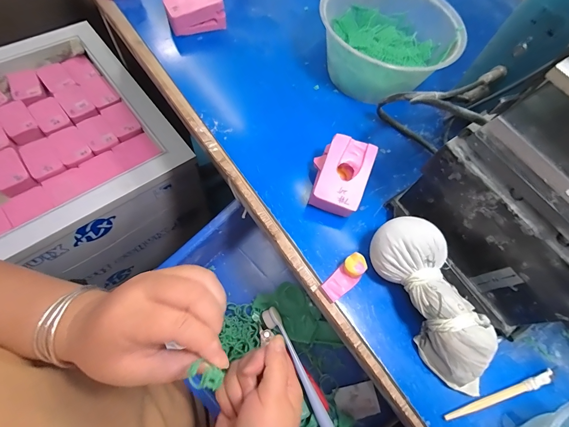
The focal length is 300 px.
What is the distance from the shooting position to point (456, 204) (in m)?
0.244

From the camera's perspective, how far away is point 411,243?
9.64 inches

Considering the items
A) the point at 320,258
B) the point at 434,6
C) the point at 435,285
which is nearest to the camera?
the point at 435,285

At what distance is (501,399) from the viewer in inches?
9.70

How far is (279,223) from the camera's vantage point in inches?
11.75

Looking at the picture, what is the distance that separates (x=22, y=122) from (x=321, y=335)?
1.955 feet

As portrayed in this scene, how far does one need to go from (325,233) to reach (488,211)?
137mm

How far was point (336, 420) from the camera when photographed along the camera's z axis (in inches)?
13.82

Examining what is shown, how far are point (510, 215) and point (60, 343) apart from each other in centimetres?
33.2

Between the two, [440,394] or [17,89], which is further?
[17,89]

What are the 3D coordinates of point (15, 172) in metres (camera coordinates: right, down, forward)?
(-0.426, -0.065, 0.470)

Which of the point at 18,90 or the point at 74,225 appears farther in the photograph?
the point at 18,90

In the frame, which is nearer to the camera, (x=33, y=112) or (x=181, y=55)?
(x=181, y=55)

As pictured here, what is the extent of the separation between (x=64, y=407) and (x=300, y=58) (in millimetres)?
434

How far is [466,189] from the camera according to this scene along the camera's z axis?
8.98 inches

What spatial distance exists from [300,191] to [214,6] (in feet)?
0.890

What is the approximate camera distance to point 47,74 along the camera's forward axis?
556 millimetres

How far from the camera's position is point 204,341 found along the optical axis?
7.28 inches

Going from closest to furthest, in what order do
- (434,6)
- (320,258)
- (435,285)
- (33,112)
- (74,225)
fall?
(435,285)
(320,258)
(434,6)
(74,225)
(33,112)

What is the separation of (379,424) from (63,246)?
1.653ft

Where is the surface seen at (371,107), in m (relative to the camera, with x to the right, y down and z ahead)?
(0.111, -0.136, 0.379)

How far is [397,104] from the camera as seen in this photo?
0.387 metres

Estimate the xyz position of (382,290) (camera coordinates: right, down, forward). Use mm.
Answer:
(92, 73, 280)
